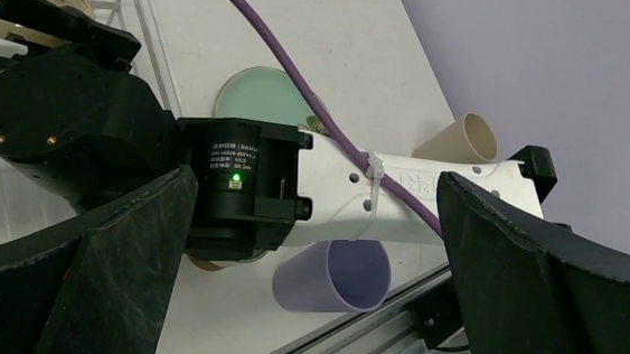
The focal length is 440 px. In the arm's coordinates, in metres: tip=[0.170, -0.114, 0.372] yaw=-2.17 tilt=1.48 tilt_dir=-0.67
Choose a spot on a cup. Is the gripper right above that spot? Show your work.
Cup: pixel (354, 279)
Where the gripper would land: (84, 316)
Gap right in the picture ≈ 0.251 m
Gap up in the picture ≈ 0.058 m
Picture right, in the arm's axes = (cos(yaw), sin(yaw)) = (cos(-2.17), sin(-2.17)) = (-0.564, -0.826)
Picture up, in the arm's axes = (-sin(yaw), cos(yaw)) = (0.826, -0.564)
Move = gap right · picture right + gap up · picture up = 0.251 · (-0.564, -0.826) + 0.058 · (0.826, -0.564) = (-0.094, -0.240) m
Target = tip + move = (0.170, -0.114) + (-0.094, -0.240) = (0.076, -0.354) m
Length of the move = √((-0.094)² + (-0.240)²) = 0.258 m
Lined up (within 0.02 m)? 0.258 ≥ 0.02, so no
